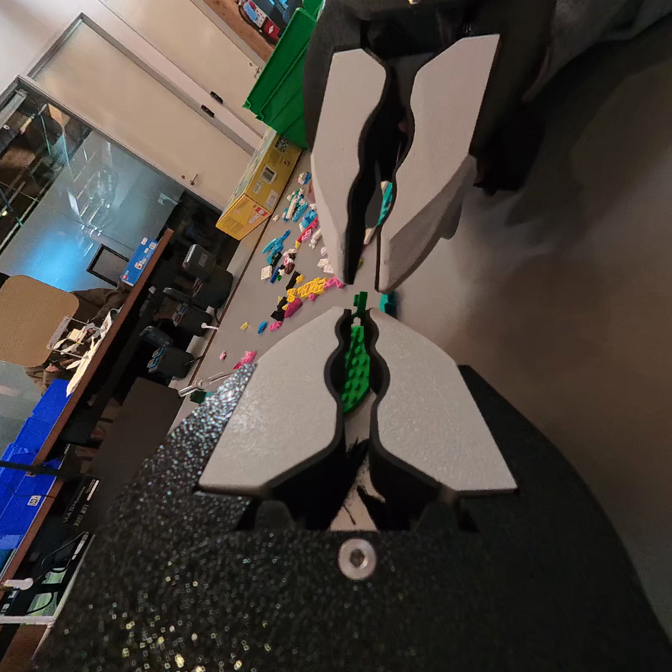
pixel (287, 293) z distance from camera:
36 cm
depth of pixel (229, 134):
413 cm
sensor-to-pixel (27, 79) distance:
304 cm
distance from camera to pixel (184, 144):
386 cm
